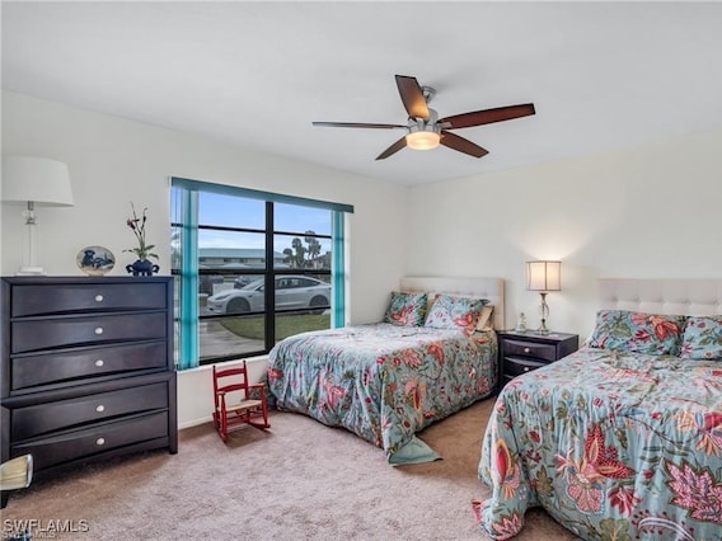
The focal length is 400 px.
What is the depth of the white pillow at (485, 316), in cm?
439.1
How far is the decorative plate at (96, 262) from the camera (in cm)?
283.2
